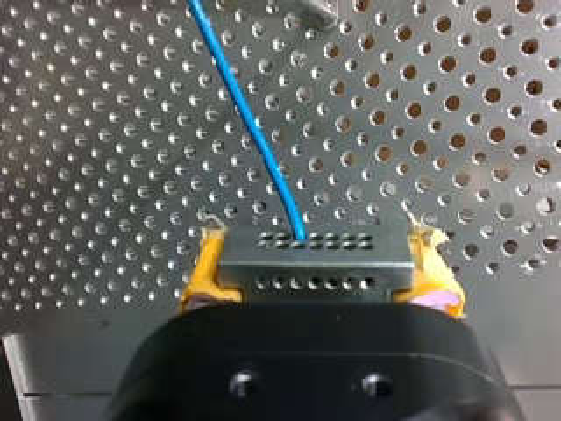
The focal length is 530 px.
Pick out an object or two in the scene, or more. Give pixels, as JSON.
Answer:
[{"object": "thin blue cable", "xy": [249, 121]}, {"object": "dark grey rectangular connector", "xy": [316, 264]}]

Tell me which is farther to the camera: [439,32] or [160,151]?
[160,151]

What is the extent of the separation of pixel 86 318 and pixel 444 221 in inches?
10.82

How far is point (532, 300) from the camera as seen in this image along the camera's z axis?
288 mm

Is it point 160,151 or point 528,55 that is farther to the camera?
point 160,151

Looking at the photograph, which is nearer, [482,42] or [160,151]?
[482,42]

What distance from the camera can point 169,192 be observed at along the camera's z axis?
1.207 ft

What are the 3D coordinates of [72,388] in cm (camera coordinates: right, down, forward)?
(-16.2, 13.9, 42.4)

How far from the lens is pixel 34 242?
0.417 m

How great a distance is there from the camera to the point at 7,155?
412 millimetres

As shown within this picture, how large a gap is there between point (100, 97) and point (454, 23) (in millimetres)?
237

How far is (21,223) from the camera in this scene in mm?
419

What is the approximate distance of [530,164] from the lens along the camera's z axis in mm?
280

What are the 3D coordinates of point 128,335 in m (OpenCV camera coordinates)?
(-0.111, 0.093, 0.396)

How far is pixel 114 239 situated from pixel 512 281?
10.64 inches

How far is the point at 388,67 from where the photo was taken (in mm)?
302

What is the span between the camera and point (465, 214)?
29.7 cm

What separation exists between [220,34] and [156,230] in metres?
0.139
